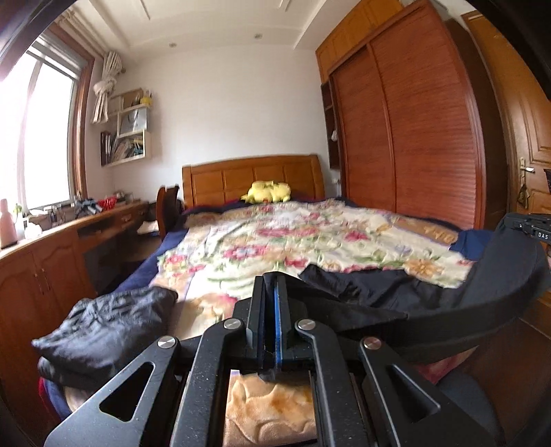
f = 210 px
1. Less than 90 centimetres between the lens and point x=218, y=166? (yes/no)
no
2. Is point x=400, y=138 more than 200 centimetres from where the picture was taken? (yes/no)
no
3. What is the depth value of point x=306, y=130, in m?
2.181 metres
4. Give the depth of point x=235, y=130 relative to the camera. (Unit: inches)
80.4 inches
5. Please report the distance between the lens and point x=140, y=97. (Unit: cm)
160.8 centimetres
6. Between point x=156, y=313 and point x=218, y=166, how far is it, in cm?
185.2 centimetres
